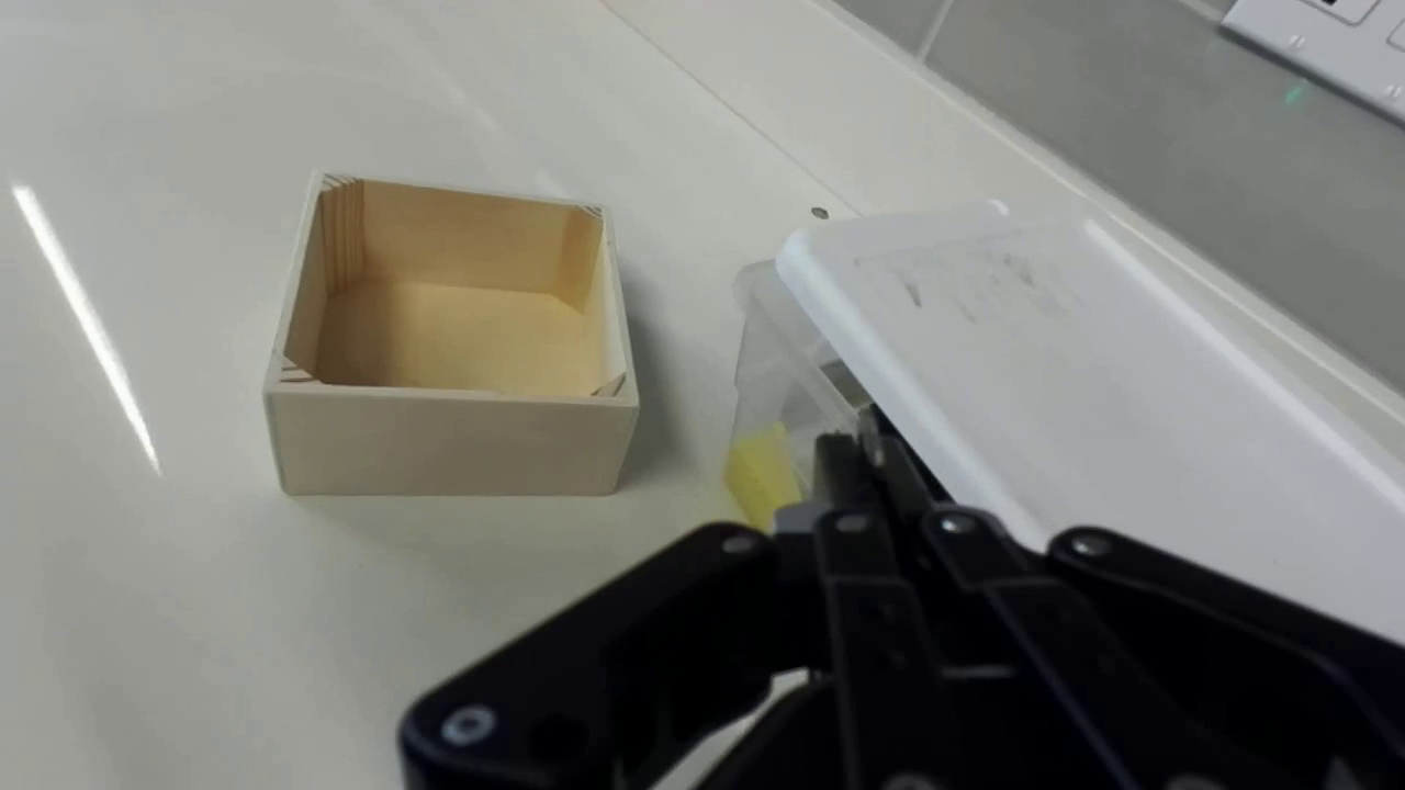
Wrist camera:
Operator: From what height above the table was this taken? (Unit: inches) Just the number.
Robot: 11.5
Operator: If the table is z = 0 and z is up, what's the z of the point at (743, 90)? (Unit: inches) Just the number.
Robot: 0.6
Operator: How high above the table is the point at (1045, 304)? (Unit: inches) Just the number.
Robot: 4.7
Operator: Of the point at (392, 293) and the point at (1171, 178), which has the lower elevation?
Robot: point at (392, 293)
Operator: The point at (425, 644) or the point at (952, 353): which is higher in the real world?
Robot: point at (952, 353)
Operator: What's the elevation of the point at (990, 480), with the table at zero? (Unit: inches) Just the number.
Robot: 4.9
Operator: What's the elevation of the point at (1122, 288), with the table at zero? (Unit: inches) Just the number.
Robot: 4.7
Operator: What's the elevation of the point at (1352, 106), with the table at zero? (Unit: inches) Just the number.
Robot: 7.7
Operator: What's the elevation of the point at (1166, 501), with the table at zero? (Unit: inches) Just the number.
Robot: 4.6
